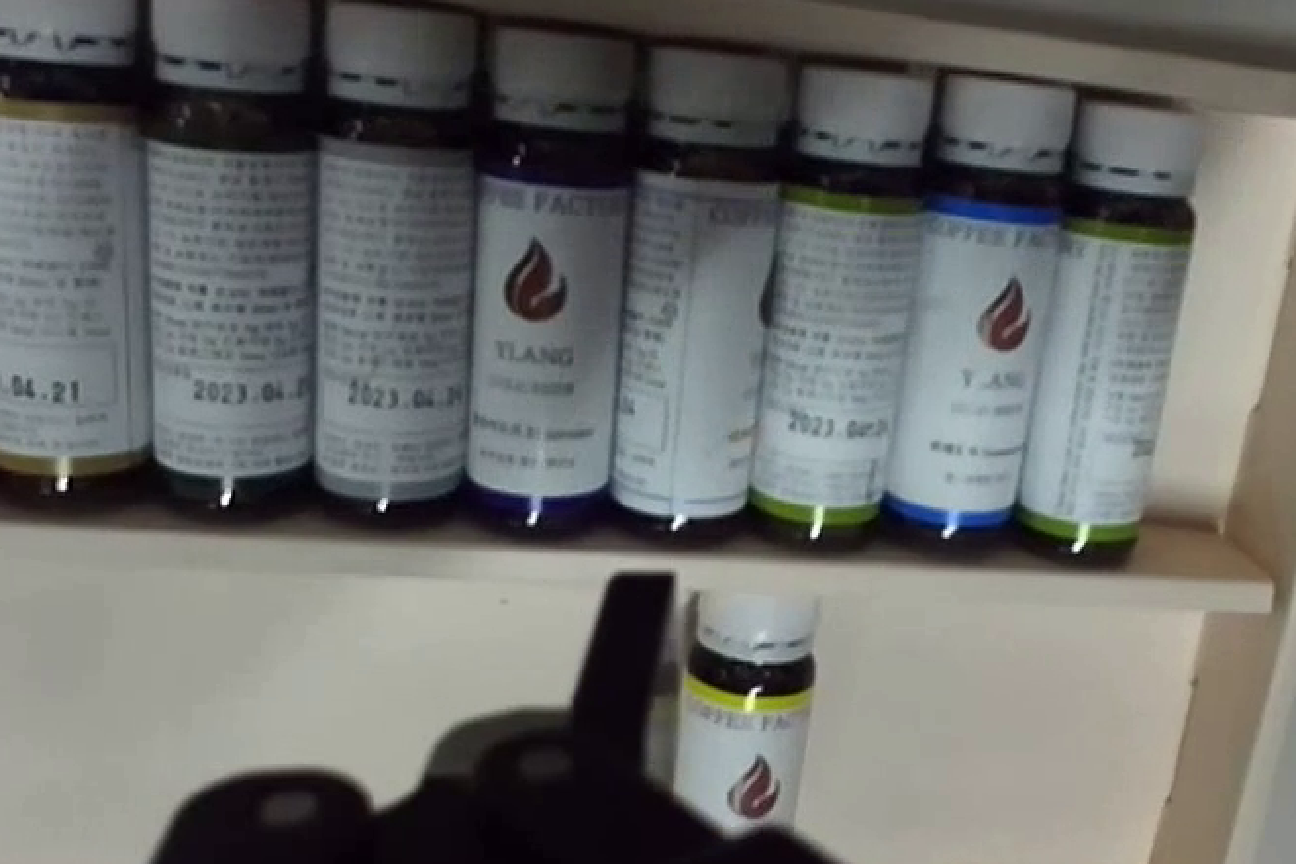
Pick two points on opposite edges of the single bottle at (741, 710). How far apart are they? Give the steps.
Real span ≈ 2.3 cm
Opposite edges: (679, 703), (808, 719)
Span in pixels = √((808 − 679)² + (719 − 703)²) = 130 px
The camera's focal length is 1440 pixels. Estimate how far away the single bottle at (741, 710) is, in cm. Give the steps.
Distance = focal length × real span ÷ span in pixels = 1440 × 2.3 ÷ 130 = 25.5 cm
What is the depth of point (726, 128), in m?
0.219
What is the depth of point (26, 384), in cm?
21.1
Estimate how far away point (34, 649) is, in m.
0.247
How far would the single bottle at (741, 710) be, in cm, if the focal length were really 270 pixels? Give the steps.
Distance = focal length × real span ÷ span in pixels = 270 × 2.3 ÷ 130 = 4.8 cm
